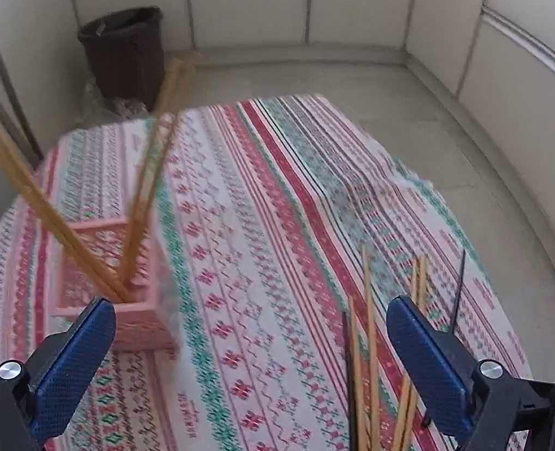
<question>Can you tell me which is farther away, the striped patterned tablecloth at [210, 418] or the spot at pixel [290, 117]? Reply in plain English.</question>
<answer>My answer is the spot at pixel [290, 117].</answer>
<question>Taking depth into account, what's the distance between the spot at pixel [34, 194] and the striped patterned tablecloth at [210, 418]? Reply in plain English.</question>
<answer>roughly 8.5 inches</answer>
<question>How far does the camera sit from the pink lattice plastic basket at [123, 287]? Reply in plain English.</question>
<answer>Depth: 9.4 inches.</answer>
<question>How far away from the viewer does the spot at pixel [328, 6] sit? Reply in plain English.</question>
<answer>Its depth is about 38.5 inches.</answer>
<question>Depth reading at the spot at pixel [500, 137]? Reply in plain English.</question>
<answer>About 29.5 inches.</answer>
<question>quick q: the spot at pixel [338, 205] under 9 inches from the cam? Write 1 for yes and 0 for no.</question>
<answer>0</answer>
